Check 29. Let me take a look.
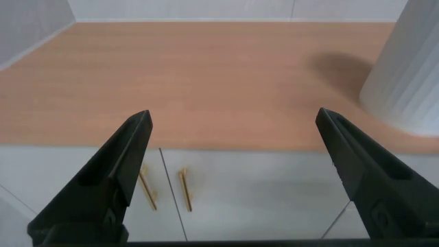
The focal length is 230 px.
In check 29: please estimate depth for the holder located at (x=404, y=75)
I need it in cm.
~31.6 cm.
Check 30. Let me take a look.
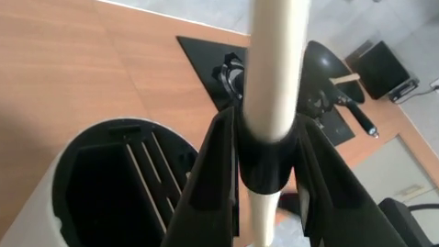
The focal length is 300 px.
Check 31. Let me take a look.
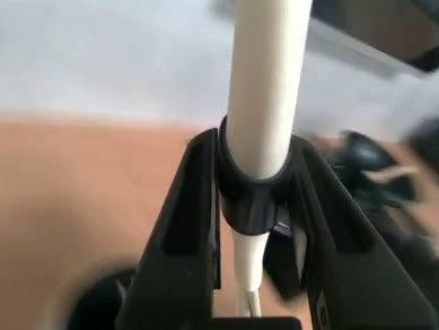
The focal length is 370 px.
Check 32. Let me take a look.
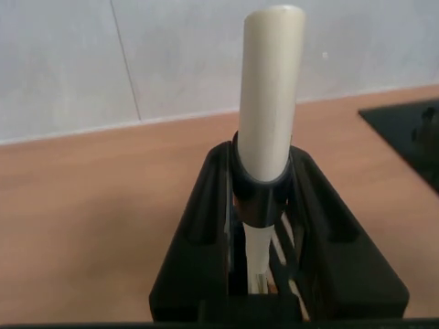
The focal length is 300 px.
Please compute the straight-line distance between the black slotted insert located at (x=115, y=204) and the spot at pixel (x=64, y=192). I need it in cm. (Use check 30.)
~4.4 cm.
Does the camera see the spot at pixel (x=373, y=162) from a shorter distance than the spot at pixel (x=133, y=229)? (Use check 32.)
No.
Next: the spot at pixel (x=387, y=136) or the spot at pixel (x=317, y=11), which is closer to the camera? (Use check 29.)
The spot at pixel (x=387, y=136).
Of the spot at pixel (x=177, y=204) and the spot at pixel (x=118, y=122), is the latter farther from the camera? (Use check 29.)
No.
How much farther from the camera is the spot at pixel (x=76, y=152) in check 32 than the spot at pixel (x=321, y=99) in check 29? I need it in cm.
14.2 cm.
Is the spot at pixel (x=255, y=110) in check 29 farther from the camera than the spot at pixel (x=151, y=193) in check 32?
No.
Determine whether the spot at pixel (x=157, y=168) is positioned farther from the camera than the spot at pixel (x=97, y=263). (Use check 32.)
Yes.
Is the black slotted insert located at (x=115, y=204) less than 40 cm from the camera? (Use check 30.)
Yes.
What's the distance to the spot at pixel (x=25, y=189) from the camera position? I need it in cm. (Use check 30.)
~35.2 cm.
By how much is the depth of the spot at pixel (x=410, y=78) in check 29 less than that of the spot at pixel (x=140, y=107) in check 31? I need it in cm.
50.8 cm.
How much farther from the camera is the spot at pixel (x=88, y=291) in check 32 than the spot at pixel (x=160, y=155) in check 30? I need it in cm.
14.7 cm.
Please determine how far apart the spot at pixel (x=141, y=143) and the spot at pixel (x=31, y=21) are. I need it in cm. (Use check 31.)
~31.6 cm.
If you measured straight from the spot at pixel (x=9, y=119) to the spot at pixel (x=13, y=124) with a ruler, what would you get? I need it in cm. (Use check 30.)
~0.8 cm.
